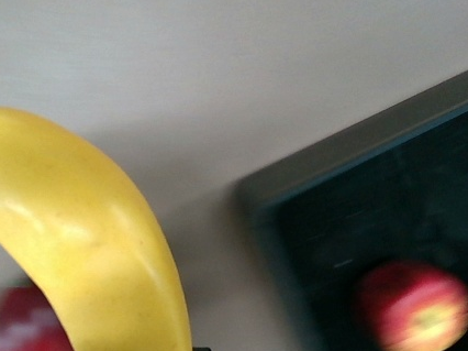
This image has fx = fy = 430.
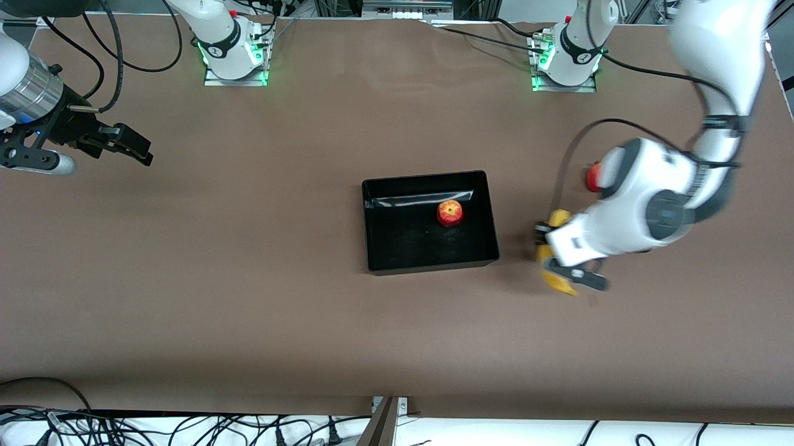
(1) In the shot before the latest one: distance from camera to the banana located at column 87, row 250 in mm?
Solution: I'd say 118 mm.
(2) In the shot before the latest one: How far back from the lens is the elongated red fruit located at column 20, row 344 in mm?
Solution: About 277 mm from the camera.
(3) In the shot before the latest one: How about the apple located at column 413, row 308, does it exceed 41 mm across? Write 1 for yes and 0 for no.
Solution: 1
